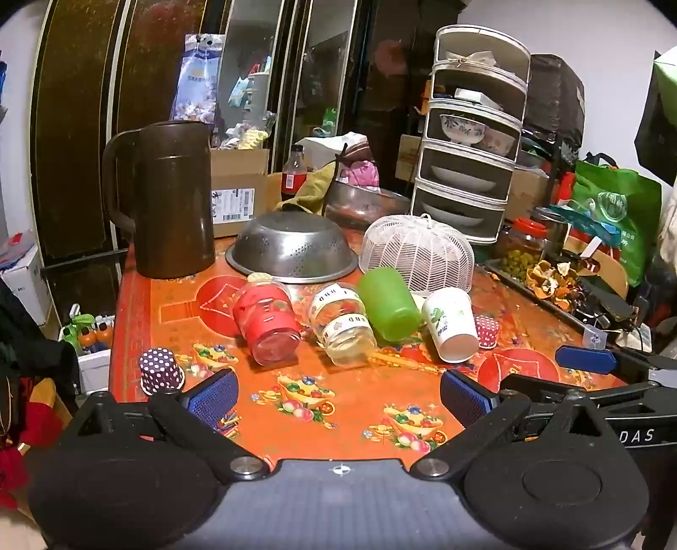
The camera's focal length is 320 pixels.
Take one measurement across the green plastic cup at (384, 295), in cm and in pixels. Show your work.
Actual span ≈ 10.1 cm
Opposite edges: (371, 269), (406, 339)
Span in pixels = √((406 - 371)² + (339 - 269)²) = 78 px
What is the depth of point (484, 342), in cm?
40.1
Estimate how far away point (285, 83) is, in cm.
97.7
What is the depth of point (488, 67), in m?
0.46
